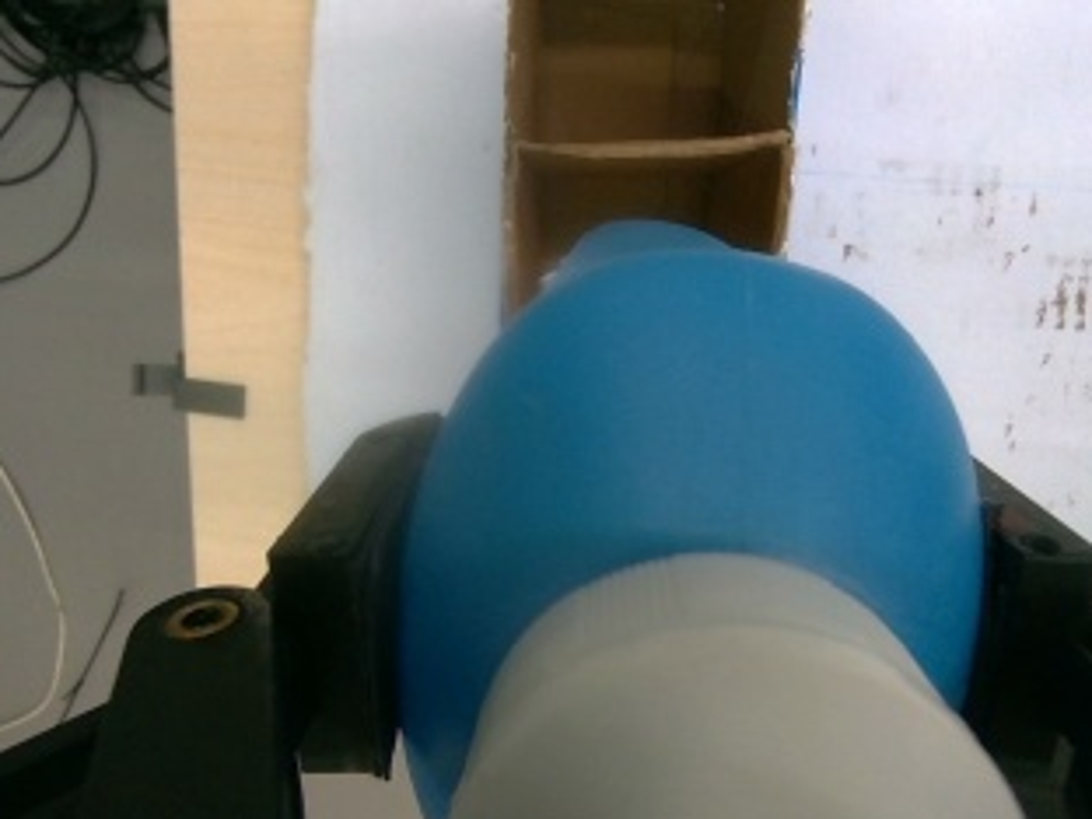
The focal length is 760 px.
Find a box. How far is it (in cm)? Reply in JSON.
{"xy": [649, 78], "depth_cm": 40.4}
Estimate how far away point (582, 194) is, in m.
0.406
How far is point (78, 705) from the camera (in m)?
1.252
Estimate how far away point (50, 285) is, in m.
1.120
